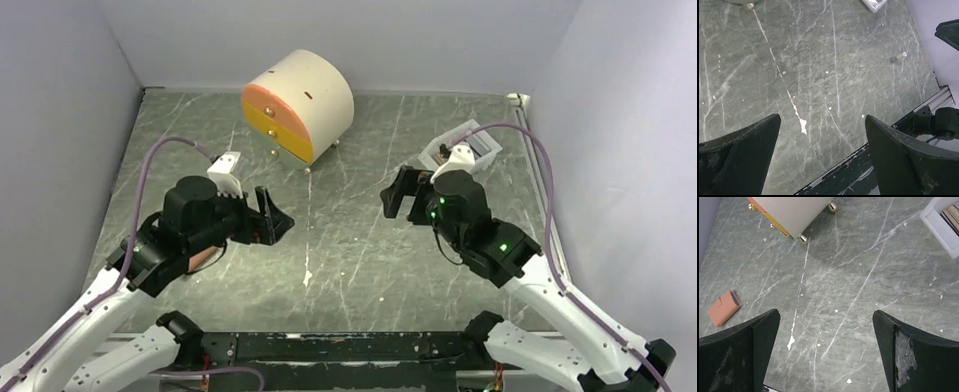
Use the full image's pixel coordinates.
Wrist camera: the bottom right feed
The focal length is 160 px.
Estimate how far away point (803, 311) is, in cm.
43.1
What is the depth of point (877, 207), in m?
0.42
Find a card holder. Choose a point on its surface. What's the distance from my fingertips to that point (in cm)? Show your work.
Where the fingertips would meet: pixel (828, 311), depth: about 14.9 cm
Card holder: pixel (723, 307), depth: about 51.5 cm
Ahead = object depth - fingertip depth = 51.5 - 14.9 = 36.6 cm
Right of the fingertips: about -35.1 cm
Down from the fingertips: about 3.1 cm
Distance = sqrt(ahead^2 + right^2 + down^2) = sqrt(36.6^2 + (-35.1)^2 + 3.1^2) = 50.8 cm
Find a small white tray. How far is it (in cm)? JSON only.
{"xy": [938, 219], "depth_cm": 31.7}
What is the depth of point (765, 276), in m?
0.51
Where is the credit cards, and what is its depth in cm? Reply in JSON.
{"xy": [951, 214], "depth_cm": 33.6}
